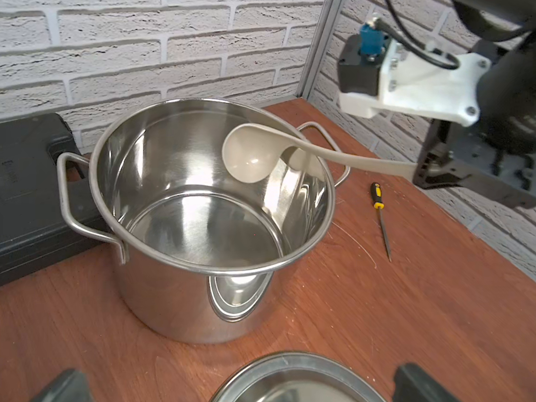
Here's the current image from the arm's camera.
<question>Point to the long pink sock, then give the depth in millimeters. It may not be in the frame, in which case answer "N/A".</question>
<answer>N/A</answer>
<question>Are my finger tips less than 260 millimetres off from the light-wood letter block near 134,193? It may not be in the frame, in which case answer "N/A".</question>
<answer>N/A</answer>
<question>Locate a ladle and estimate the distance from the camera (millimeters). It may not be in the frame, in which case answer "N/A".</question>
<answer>246,152, 453 millimetres</answer>
